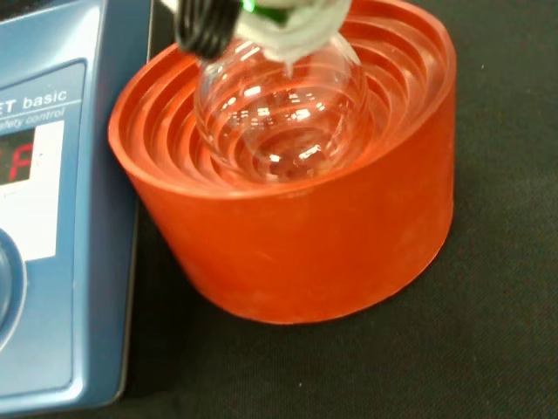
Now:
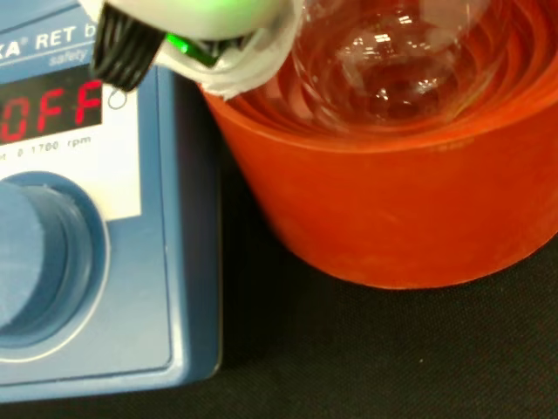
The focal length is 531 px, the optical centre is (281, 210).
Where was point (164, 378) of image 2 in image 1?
[66, 396]
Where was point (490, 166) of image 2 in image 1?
[334, 212]
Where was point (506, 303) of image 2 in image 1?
[375, 333]
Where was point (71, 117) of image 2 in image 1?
[6, 173]
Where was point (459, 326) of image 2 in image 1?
[334, 354]
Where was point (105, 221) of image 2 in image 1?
[24, 261]
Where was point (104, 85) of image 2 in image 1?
[34, 149]
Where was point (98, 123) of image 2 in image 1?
[26, 179]
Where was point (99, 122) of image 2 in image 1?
[27, 178]
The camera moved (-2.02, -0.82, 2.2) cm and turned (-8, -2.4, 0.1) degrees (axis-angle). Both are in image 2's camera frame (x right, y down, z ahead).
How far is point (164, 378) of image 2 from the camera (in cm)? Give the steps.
Match in image 1: (66, 396)
Lens distortion: small
Corrected for the turn = (66, 396) rotated by (8, 2.4, -0.1) degrees = (99, 314)
Disparity in x = 99 − 164 = -65 px
Pixels from centre = 99 − 281 = -182 px
Depth = (focal length × move right − pixels from centre × move ahead) ÷ disparity = (531 × (-2.02) − (-182) × 2.2) ÷ (-65) = (-1072.62 − (-400.4)) ÷ (-65) = -672.22 ÷ (-65) = 10.3 cm
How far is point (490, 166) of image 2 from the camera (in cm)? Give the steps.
Match in image 1: (334, 212)
Lens distortion: small
Corrected for the turn = (334, 212) rotated by (8, 2.4, -0.1) degrees = (357, 137)
Disparity in x = 357 − 490 = -133 px
Pixels from centre = 357 − 281 = 76 px
Depth = (focal length × move right − pixels from centre × move ahead) ÷ disparity = (531 × (-2.02) − 76 × 2.2) ÷ (-133) = (-1072.62 − 167.2) ÷ (-133) = -1239.82 ÷ (-133) = 9.3 cm
